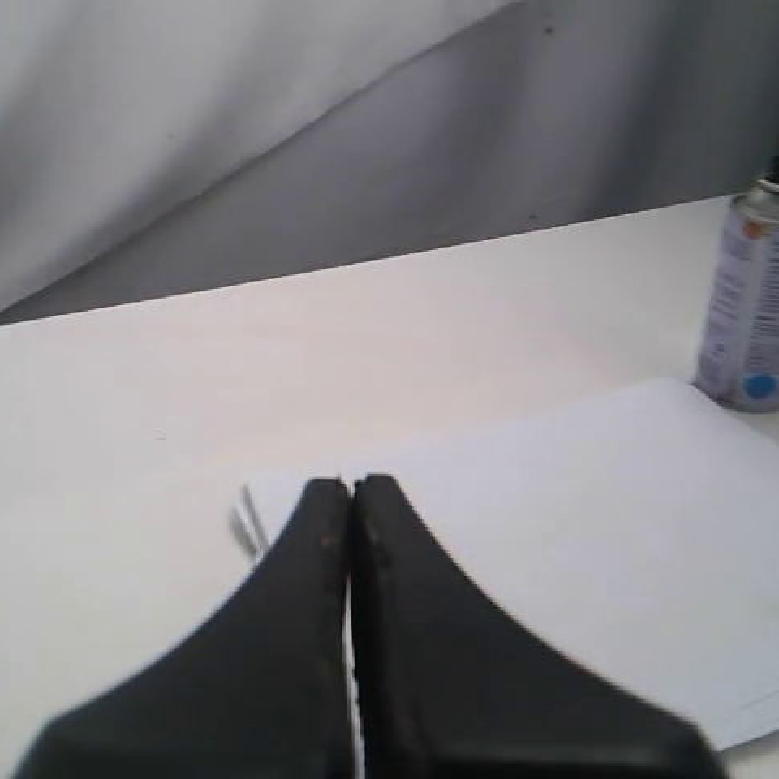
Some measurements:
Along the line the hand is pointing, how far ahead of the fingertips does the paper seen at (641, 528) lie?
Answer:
27.0 centimetres
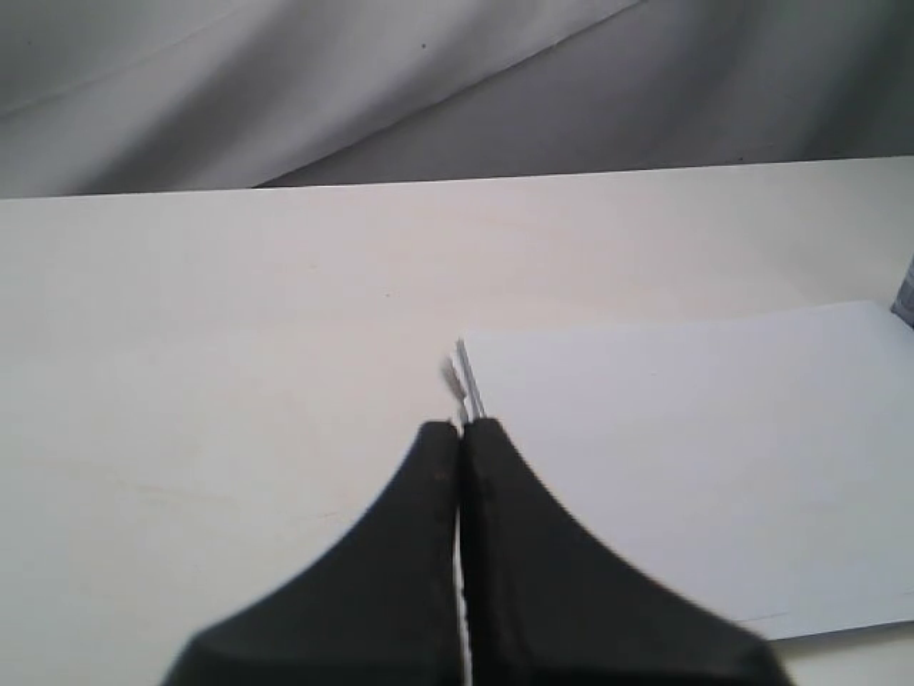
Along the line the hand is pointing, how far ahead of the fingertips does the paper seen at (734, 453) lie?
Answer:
22.9 centimetres
